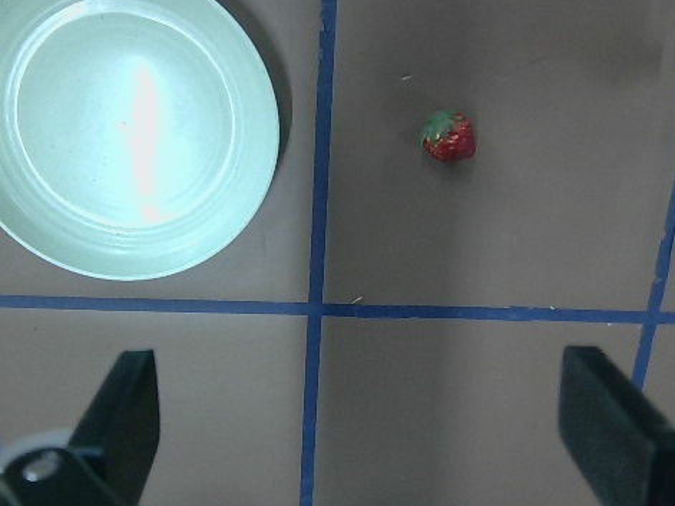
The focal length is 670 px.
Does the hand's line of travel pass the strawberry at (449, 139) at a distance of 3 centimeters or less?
No

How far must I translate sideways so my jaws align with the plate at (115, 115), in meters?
Left 0.141 meters

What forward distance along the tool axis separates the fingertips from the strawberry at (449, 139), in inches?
Roughly 10.3 inches

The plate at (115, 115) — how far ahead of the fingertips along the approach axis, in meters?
Roughly 0.275 meters

